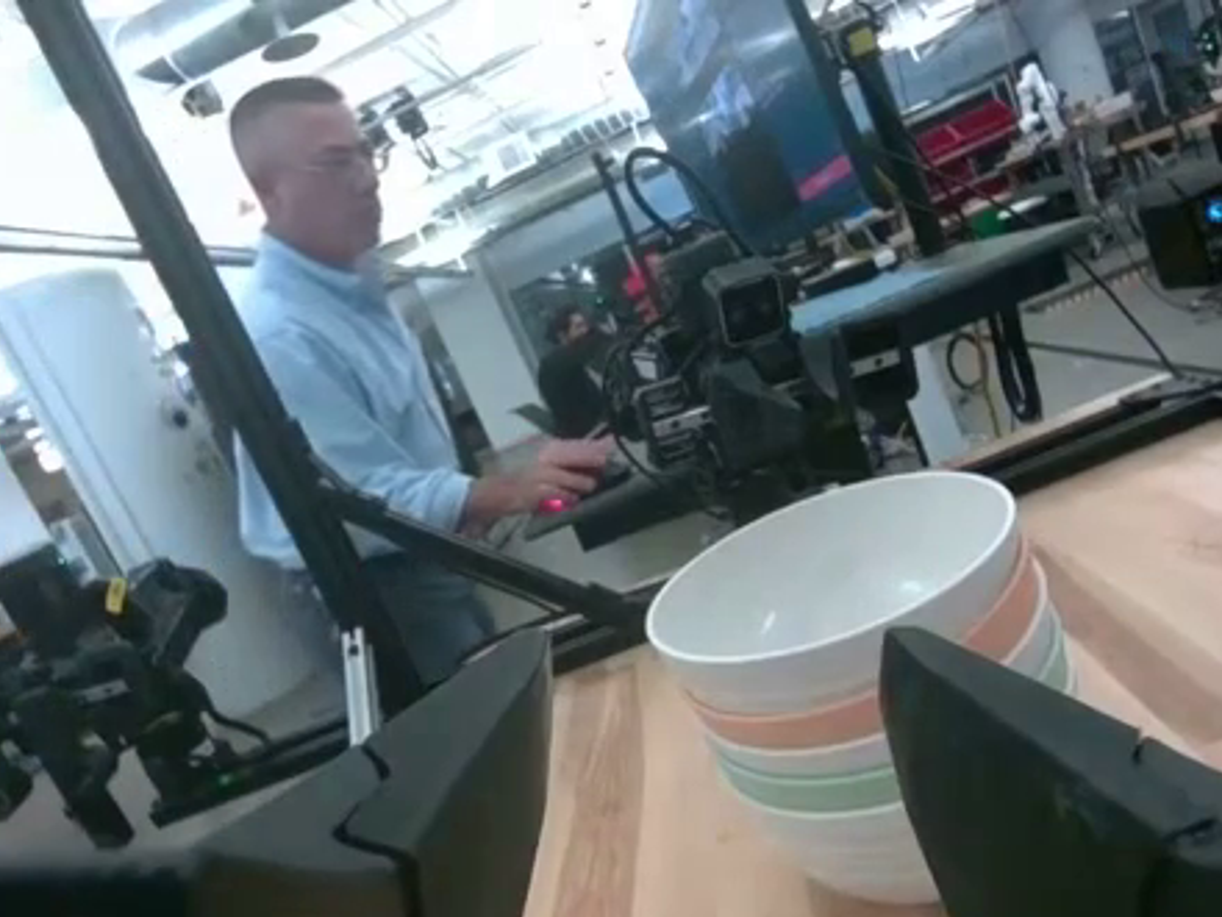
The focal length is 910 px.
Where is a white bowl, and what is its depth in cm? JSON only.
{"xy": [884, 554], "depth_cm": 40.7}
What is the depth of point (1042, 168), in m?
4.678
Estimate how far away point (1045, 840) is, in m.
0.073
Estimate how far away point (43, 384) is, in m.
3.736
